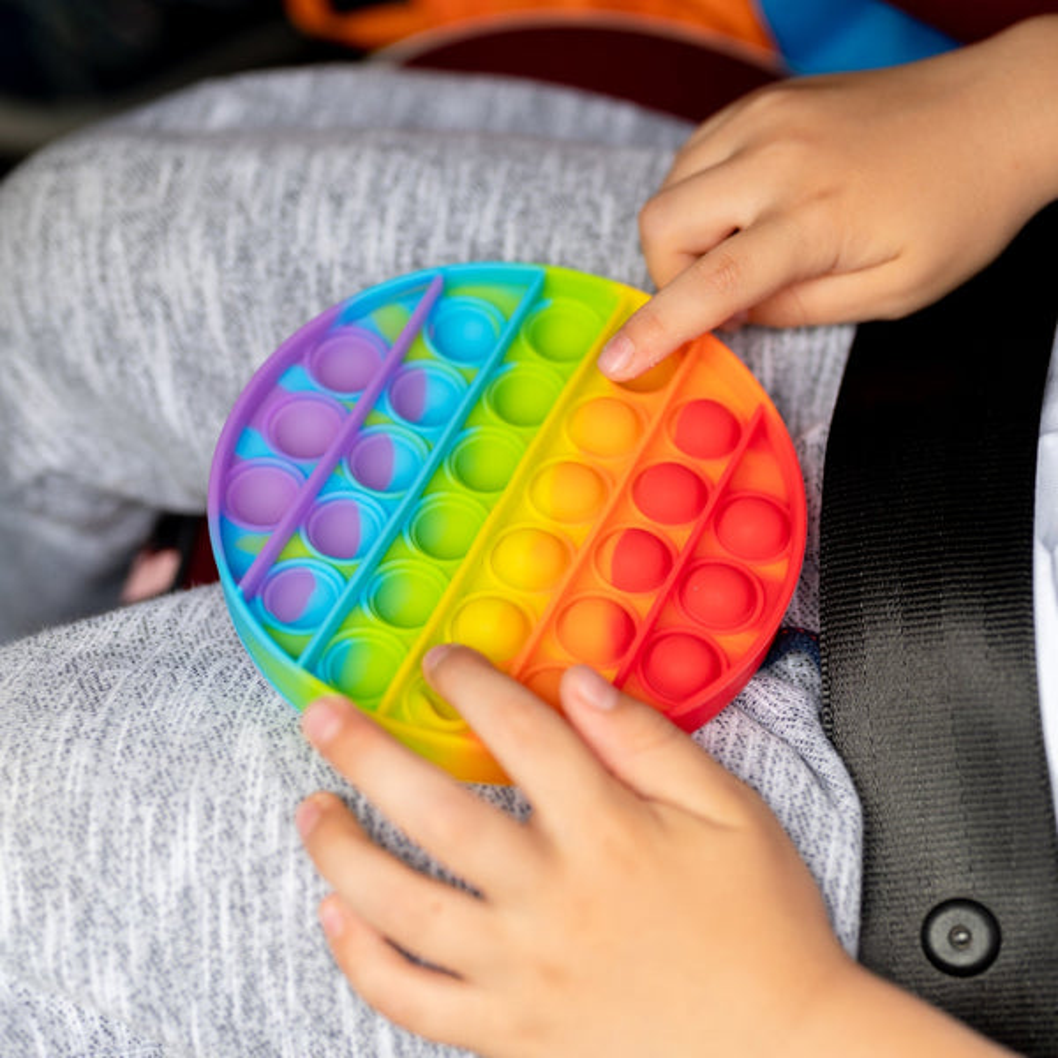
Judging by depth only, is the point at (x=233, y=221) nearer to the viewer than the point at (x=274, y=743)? nope
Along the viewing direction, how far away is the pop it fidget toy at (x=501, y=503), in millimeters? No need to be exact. 379 millimetres
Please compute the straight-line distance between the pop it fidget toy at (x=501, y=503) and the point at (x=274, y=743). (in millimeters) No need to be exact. 67 millimetres
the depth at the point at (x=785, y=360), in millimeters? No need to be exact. 425 millimetres
